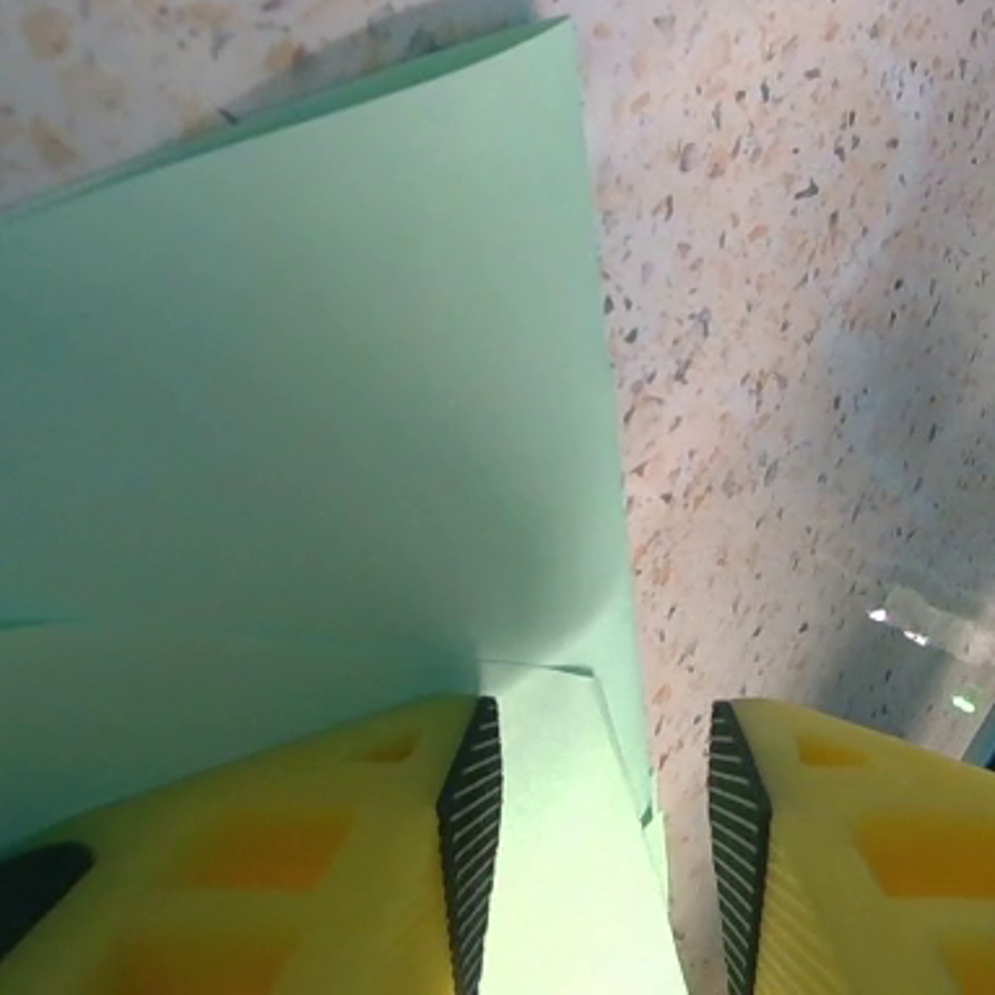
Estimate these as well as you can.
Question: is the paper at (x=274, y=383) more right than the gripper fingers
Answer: No.

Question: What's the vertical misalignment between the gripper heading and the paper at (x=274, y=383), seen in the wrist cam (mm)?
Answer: Approximately 41 mm up.

